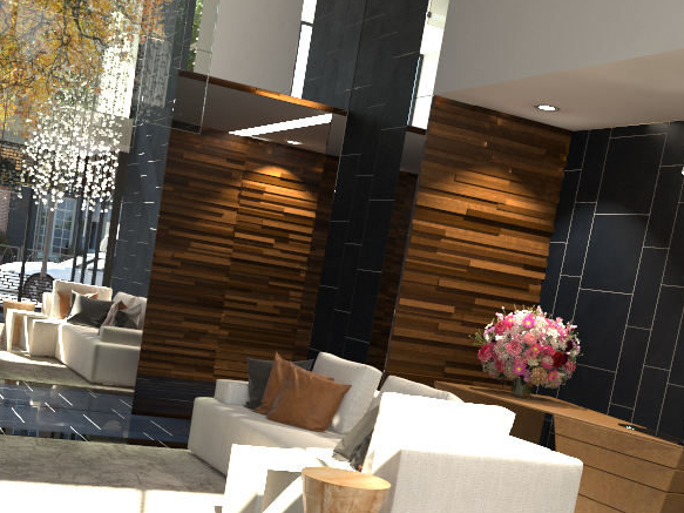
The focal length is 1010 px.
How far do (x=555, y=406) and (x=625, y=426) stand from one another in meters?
0.76

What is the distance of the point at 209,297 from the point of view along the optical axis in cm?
1159

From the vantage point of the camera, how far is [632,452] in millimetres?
5983

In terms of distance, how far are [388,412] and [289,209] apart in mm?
7471

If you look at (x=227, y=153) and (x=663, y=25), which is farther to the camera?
(x=227, y=153)

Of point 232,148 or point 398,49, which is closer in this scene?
point 398,49

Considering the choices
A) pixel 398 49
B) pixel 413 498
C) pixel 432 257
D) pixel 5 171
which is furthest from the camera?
pixel 398 49

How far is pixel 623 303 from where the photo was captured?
295 inches

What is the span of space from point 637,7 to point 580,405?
9.73ft

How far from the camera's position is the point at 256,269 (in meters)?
11.9

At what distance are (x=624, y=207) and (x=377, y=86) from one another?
88.6 inches

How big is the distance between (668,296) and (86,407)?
14.8 feet

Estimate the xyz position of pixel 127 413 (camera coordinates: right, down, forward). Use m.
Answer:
(-1.78, 1.29, 8.23)

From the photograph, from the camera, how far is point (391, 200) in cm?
810

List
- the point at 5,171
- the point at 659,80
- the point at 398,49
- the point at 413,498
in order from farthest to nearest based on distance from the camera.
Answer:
1. the point at 398,49
2. the point at 5,171
3. the point at 659,80
4. the point at 413,498

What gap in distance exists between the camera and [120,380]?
8.20m

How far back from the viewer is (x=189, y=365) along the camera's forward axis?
11.5 meters

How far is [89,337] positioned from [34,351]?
454 millimetres

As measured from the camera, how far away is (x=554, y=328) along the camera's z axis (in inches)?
289

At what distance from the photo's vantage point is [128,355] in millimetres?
8222

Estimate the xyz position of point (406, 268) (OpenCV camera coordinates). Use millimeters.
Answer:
(483, 101, 7777)

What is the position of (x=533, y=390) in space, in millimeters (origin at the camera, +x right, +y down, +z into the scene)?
(1536, 1079, 8178)

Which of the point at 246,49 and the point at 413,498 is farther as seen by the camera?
the point at 246,49
